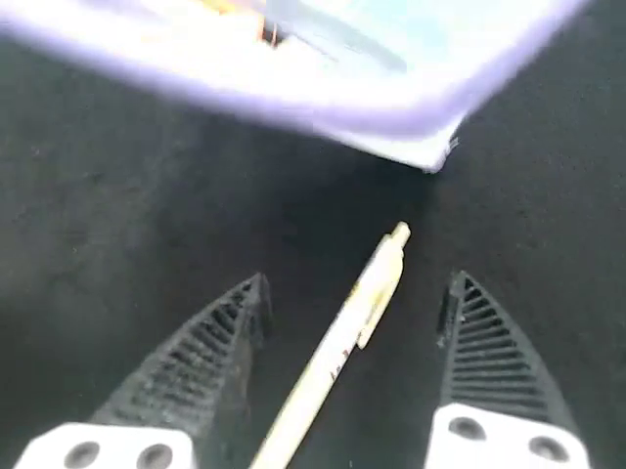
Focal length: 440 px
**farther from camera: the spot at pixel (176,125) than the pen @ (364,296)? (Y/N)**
Y

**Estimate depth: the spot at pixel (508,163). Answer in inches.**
From the viewpoint of this photo, the spot at pixel (508,163) is 10 in away.

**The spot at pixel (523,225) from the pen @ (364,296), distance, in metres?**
The direct distance between the spot at pixel (523,225) and the pen @ (364,296) works out to 0.10 m.

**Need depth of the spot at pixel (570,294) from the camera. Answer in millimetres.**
The spot at pixel (570,294) has a depth from the camera of 218 mm.

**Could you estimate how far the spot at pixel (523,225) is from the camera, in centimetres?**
Measured from the camera, the spot at pixel (523,225) is 23 cm away.

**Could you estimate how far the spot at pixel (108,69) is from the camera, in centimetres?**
The distance between the lens and the spot at pixel (108,69) is 26 cm.

